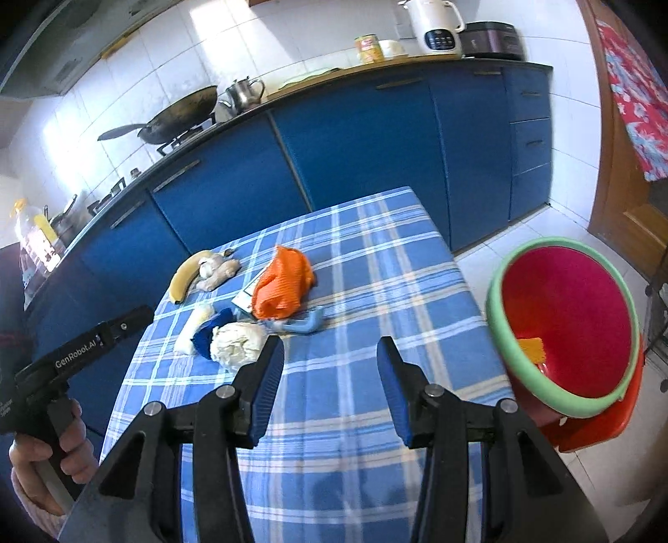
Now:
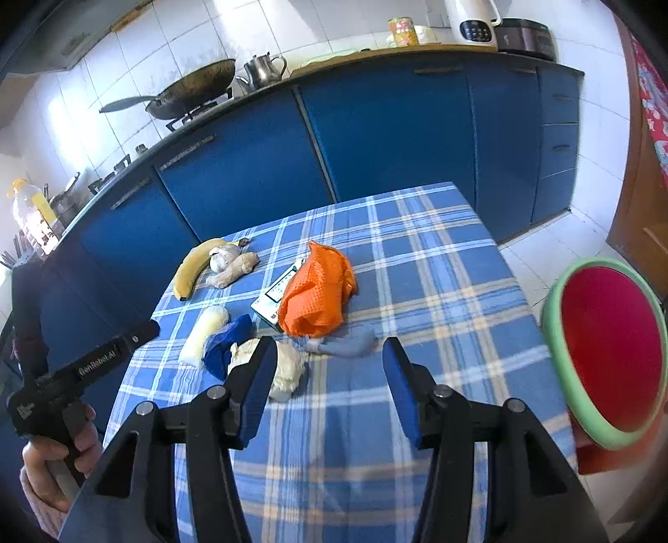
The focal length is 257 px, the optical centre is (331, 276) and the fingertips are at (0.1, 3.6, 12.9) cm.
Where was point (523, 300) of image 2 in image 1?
[461, 279]
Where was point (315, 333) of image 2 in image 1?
[278, 316]
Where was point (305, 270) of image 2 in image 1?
[270, 266]
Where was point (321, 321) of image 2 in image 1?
[282, 305]
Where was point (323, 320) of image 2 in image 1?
[283, 304]
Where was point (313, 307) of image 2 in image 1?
[274, 293]
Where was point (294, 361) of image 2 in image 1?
[261, 336]
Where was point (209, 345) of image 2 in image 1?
[197, 331]
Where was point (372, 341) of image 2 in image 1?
[324, 320]
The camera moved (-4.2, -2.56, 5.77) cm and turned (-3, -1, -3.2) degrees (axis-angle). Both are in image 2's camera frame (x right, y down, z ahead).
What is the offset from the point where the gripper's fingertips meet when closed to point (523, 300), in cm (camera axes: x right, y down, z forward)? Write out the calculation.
Same point in image 1: (461, 279)
Lens distortion: too large to triangulate
Depth: about 20.2 cm
Right of the camera: about 19.0 cm
Down from the camera: about 2.3 cm
From the fingertips = (right, down, depth) - fingertips = (19.0, 2.3, 20.2) - (0.1, 3.6, 12.9) = (18.9, -1.3, 7.3) cm
Is that point where the fingertips would close? no
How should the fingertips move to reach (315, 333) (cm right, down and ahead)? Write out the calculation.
Same point in image 1: (278, 316)
Lens distortion: small
With the camera's turn undone = (278, 316) rotated by (3, 1, 3.2) degrees = (281, 299)
Shift in x = 281 - 315 = -34 px
Pixels from centre = 281 - 331 = -50 px
Depth = (focal length * move right - pixels from centre * move ahead) / shift = (257 * (-4.2) - (-50) * 5.77) / (-34) = (-1079.4 - (-288.5)) / (-34) = -790.9 / (-34) = 23.3 cm
Right of the camera: about -1.6 cm
Down from the camera: about 5.2 cm
From the fingertips = (right, down, depth) - fingertips = (-1.6, 5.2, 23.3) - (0.1, 3.6, 12.9) = (-1.7, 1.6, 10.4) cm
Is that point where the fingertips would close? no
